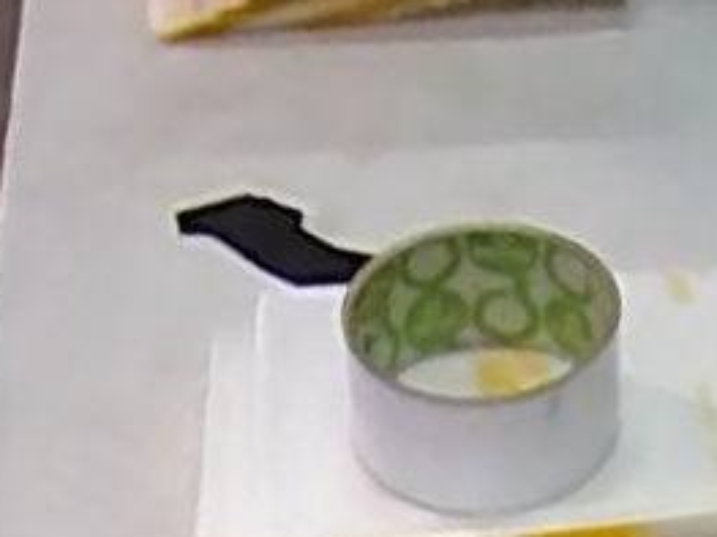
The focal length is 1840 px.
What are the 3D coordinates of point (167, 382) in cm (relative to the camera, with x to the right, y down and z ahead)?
(-6.7, 4.1, 65.8)

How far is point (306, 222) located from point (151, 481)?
6.37 inches

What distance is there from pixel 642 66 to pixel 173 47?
23.2cm

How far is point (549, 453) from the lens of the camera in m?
0.54

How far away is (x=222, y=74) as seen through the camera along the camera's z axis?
89.3cm

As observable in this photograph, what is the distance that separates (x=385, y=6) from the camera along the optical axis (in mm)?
915

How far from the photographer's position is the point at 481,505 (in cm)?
54.8

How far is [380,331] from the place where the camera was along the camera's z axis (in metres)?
0.60

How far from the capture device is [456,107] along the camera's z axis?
81.2 centimetres

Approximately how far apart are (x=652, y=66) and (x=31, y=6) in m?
0.30

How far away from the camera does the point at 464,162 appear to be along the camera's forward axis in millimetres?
785

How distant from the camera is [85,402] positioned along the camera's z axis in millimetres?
661

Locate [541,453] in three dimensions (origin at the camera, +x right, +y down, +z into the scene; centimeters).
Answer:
(5.3, 5.4, 53.4)

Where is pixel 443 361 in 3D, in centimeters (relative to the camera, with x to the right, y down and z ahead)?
(2.8, 3.1, 61.3)

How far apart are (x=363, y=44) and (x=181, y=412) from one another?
0.30m

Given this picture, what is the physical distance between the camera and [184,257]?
74.5 cm

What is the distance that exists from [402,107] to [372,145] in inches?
1.20
